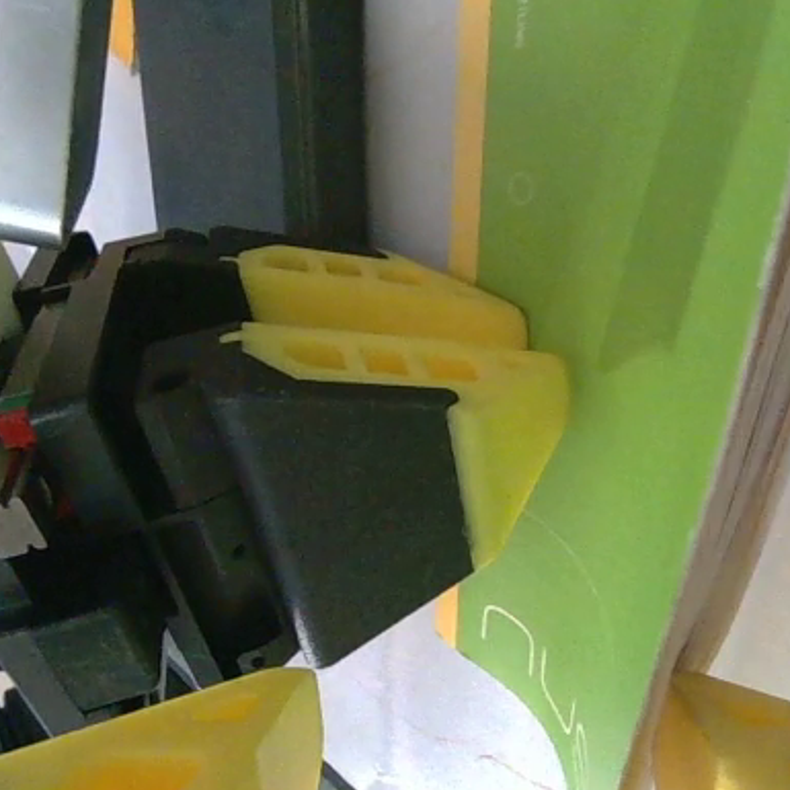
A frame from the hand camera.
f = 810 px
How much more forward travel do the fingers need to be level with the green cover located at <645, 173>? Estimated 0.078 meters.
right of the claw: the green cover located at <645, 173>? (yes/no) yes
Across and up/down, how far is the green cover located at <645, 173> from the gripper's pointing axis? You'd move 0.028 meters to the right and 0.048 meters up.
